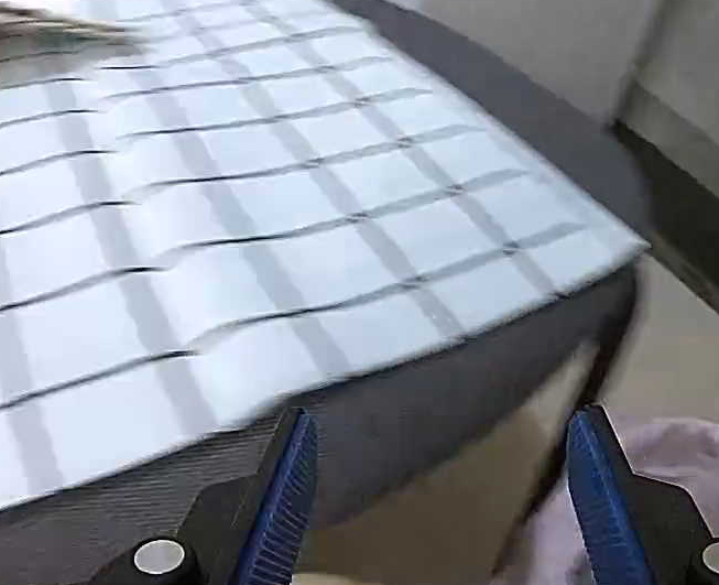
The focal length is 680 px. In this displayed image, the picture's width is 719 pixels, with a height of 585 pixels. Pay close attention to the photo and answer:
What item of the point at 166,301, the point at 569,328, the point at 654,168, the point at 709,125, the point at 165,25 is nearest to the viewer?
the point at 166,301

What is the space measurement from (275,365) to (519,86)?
9.81 inches

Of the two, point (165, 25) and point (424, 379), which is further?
point (165, 25)

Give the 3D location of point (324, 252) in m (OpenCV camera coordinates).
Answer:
(-0.013, -0.014, 0.248)

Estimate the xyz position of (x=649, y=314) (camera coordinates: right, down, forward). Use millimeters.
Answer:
(436, 37, 964)

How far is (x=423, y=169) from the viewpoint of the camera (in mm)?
296

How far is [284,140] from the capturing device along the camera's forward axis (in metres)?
0.297

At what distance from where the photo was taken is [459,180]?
29.3 centimetres

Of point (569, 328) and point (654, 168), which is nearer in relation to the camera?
point (569, 328)

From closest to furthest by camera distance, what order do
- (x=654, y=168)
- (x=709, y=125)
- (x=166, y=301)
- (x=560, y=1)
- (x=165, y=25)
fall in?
(x=166, y=301)
(x=165, y=25)
(x=560, y=1)
(x=709, y=125)
(x=654, y=168)

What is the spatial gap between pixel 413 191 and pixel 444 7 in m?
0.397

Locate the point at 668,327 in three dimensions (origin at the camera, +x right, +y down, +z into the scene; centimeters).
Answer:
(46.6, 5.7, 95.3)

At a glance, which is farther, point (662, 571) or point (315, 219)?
point (315, 219)

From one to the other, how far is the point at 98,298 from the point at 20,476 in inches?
2.72

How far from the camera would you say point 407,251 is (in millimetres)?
256

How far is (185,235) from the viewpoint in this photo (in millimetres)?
241

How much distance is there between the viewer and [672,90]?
3.215ft

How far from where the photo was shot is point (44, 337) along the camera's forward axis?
0.196 m

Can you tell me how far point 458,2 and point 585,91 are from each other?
1.176ft

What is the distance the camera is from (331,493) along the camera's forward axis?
199 millimetres

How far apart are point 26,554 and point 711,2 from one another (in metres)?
1.068

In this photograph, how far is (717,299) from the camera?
40.16 inches
